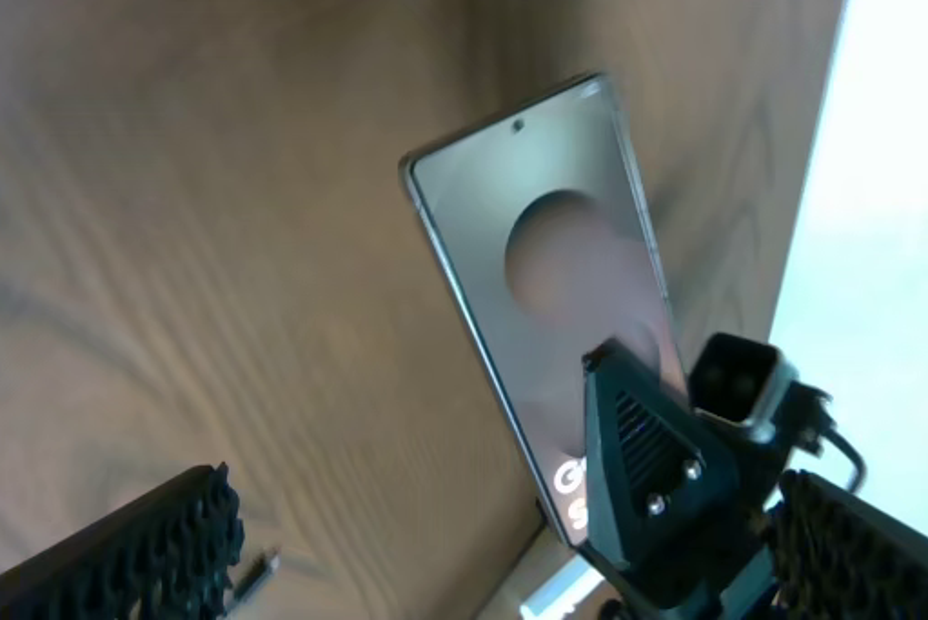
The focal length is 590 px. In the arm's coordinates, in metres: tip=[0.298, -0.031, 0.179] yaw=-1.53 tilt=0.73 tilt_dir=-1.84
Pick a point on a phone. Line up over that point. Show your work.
Phone: pixel (523, 186)
Going straight down, the gripper lands at: (174, 134)
Error right in the image: about 0.074 m
Error up in the image: about -0.001 m
Image right, in the arm's axes = (cos(yaw), sin(yaw)) = (cos(-1.53), sin(-1.53)) = (0.041, -0.999)
Image up, in the arm's axes = (-sin(yaw), cos(yaw)) = (0.999, 0.041)
Move = error right * image right + error up * image up = 0.074 * (0.041, -0.999) + (-0.001) * (0.999, 0.041) = (0.002, -0.074) m
New position = tip + move = (0.298, -0.031) + (0.002, -0.074) = (0.300, -0.105) m
Distance to move = sqrt(0.002^2 + (-0.074)^2) = 0.074 m
Lined up before the move (within 0.02 m)? 0.074 >= 0.02, so no
